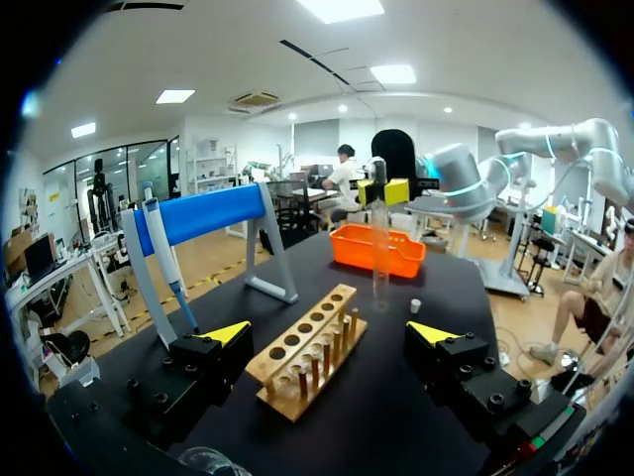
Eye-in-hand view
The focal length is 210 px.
depth of the surface at (186, 185) (metres): 3.79
the rack at pixel (307, 353) camera distance (metres): 0.27
which farther the surface at (394, 222) vs the surface at (403, 390): surface at (394, 222)
the surface at (410, 292) z distance from camera (metres): 0.52
the surface at (249, 394) camera range (metres): 0.25
depth at the surface at (405, 102) (metres): 3.25
the surface at (318, 143) range from camera (metres): 5.69
